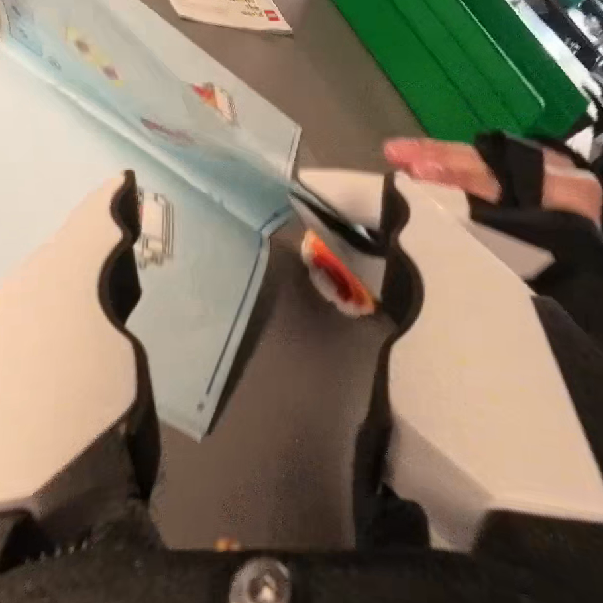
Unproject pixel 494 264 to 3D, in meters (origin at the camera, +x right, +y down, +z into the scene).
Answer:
(0.035, -0.008, 0.102)

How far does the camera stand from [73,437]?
0.228ft

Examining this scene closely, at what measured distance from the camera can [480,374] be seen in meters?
0.081

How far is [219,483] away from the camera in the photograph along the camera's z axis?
224 millimetres

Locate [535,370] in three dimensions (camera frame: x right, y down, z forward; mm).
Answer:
(34, 9, 83)

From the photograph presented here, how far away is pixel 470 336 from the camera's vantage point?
8.7 centimetres

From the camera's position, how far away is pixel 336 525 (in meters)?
0.254

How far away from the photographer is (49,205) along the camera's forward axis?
222 millimetres

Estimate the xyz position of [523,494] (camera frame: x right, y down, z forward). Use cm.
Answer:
(2.6, 2.2, 6.8)

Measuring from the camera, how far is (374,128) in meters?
0.467

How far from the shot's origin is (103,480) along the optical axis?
6.8cm

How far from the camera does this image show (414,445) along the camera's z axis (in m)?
0.073
